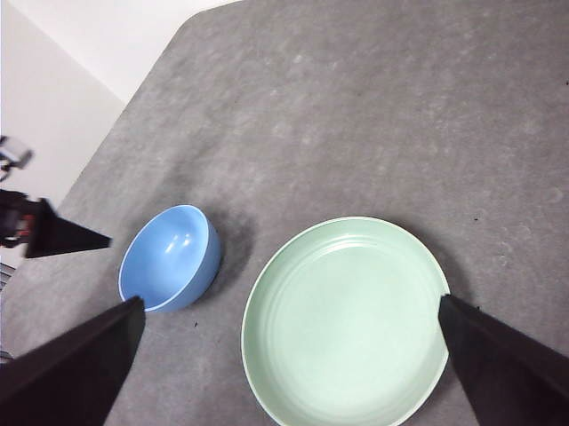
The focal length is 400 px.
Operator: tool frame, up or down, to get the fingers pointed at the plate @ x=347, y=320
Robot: down
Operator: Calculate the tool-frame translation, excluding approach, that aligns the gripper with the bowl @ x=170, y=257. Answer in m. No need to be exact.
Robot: left 0.16 / down 0.17
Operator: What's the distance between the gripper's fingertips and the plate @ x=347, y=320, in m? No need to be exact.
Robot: 0.26
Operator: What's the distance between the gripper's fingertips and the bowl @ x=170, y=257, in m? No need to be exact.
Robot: 0.43
